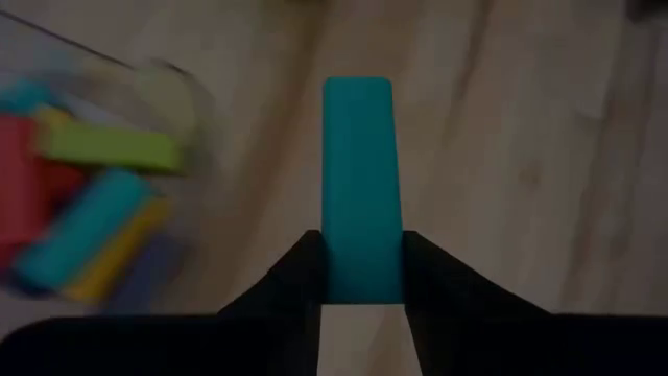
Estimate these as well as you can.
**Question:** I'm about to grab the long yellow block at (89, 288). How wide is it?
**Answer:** 1.7 cm

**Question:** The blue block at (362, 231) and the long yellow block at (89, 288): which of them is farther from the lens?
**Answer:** the long yellow block

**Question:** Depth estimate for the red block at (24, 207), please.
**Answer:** 19.0 cm

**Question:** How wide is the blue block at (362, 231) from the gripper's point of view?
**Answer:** 2.3 cm

